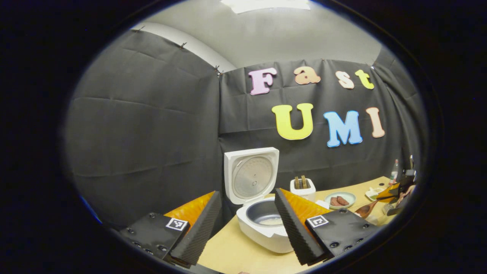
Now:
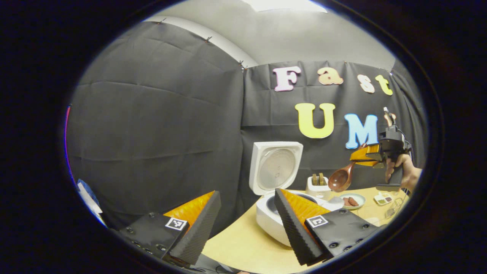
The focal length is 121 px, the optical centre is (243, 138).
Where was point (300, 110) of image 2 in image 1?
[277, 112]
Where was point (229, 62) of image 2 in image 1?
[204, 68]
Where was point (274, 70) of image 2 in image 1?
[250, 74]
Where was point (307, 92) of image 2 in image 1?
[284, 93]
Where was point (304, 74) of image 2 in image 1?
[281, 75]
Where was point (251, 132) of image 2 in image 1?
[229, 139]
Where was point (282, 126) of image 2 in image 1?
[259, 130]
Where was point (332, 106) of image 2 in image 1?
[310, 106]
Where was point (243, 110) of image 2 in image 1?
[220, 117]
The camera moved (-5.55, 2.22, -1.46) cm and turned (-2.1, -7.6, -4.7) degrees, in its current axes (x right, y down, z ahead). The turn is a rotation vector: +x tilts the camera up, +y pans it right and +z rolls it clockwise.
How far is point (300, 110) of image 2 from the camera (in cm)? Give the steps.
Same point in image 1: (277, 112)
Lens distortion: too large to triangulate
Depth by eye ≈ 93.7 cm
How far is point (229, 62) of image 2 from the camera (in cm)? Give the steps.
Same point in image 1: (204, 68)
Lens distortion: too large to triangulate
Depth by eye ≈ 106.6 cm
